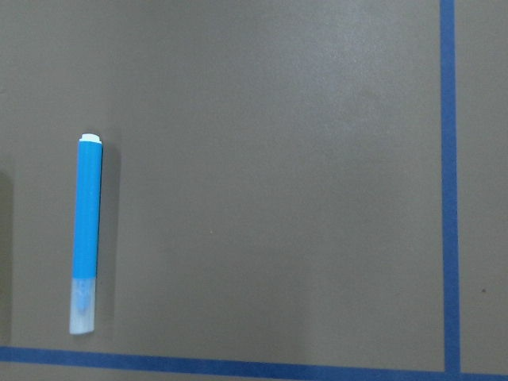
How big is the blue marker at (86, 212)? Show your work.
True span ≈ 13.6 cm
Endpoints: (81, 333), (90, 134)
Apparent span = √((90 − 81)² + (333 − 134)²) = 199 px
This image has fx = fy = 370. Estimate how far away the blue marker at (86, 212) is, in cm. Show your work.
Distance = focal length × true span ÷ apparent span = 370 × 13.6 ÷ 199 = 25.3 cm
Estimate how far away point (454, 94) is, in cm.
25.6
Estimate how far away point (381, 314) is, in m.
0.24
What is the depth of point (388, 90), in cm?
25.9
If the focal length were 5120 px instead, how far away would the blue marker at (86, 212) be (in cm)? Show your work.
Distance = focal length × true span ÷ apparent span = 5120 × 13.6 ÷ 199 = 349.9 cm
